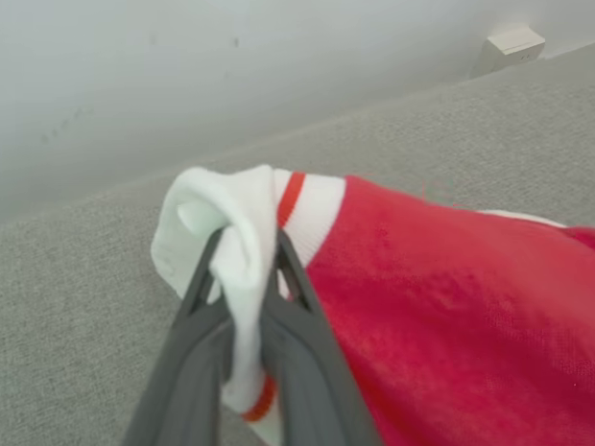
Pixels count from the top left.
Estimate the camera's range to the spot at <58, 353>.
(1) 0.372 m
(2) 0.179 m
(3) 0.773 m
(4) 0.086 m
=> 2
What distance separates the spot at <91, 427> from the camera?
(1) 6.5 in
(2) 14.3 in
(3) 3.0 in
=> 1
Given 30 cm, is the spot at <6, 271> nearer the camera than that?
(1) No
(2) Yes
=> 2
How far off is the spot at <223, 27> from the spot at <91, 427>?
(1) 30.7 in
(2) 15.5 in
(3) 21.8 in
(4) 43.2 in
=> 2
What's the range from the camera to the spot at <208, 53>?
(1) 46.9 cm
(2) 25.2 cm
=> 1
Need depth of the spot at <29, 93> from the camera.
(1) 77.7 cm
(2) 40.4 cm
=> 2
